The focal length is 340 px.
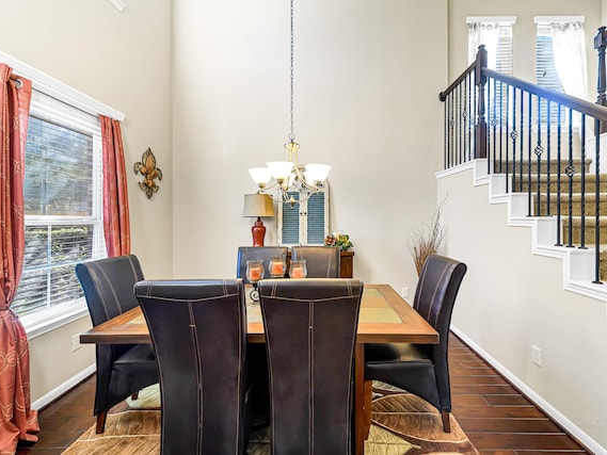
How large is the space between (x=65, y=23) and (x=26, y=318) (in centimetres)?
223

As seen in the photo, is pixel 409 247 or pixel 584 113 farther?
pixel 409 247

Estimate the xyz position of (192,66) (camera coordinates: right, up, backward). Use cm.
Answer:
(-142, 208, -443)

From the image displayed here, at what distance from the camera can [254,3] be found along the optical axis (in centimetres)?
438

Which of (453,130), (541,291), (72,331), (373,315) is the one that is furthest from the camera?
(453,130)

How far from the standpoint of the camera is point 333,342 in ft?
4.93

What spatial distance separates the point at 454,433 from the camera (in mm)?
2032

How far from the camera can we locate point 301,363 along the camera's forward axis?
1535 mm

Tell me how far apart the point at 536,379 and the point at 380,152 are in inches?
116

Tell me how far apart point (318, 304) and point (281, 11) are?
14.1ft

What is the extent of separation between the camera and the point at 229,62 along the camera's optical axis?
441 cm

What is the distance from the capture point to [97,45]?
3.04m

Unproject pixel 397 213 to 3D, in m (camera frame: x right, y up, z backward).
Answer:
(1.22, 0.18, -4.31)

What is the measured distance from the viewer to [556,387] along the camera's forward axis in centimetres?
211

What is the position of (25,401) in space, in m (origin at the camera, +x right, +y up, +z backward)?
(-1.68, -1.06, -2.12)

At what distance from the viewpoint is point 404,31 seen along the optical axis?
4293mm

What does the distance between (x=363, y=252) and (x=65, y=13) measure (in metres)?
3.66

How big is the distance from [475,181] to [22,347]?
3.72m

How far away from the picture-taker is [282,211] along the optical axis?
170 inches

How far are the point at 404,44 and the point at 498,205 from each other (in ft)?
8.78

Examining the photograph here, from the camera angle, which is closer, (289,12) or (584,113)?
(584,113)

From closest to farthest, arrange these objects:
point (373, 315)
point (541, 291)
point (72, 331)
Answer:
point (373, 315) → point (541, 291) → point (72, 331)
